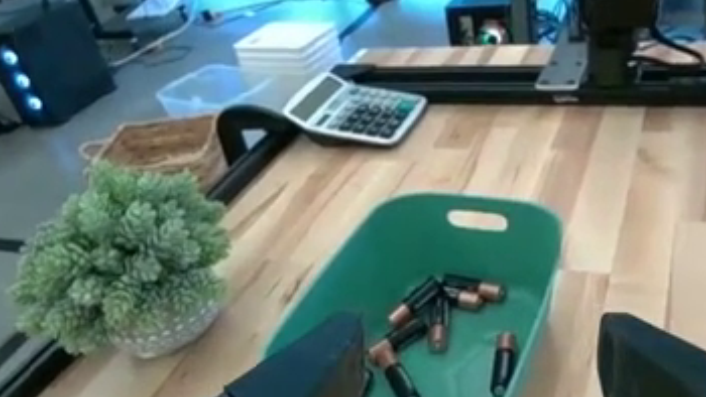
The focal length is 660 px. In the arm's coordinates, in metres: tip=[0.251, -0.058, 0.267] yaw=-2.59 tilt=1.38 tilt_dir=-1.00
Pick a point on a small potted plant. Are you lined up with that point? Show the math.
Small potted plant: at (128, 260)
Going straight down, the gripper lands: below the picture
Error right in the picture ≈ -0.234 m
Error up in the picture ≈ 0.294 m
Picture right, in the arm's axes = (cos(yaw), sin(yaw)) = (cos(-2.59), sin(-2.59)) = (-0.852, -0.524)
Picture up, in the arm's axes = (-sin(yaw), cos(yaw)) = (0.524, -0.852)
Move = error right × picture right + error up × picture up = -0.234 × (-0.852, -0.524) + 0.294 × (0.524, -0.852) = (0.353, -0.128) m
Target = tip + move = (0.251, -0.058) + (0.353, -0.128) = (0.604, -0.186) m
Length of the move = √(0.353² + (-0.128)²) = 0.375 m
Lined up (within 0.02 m)? 0.375 ≥ 0.02, so no
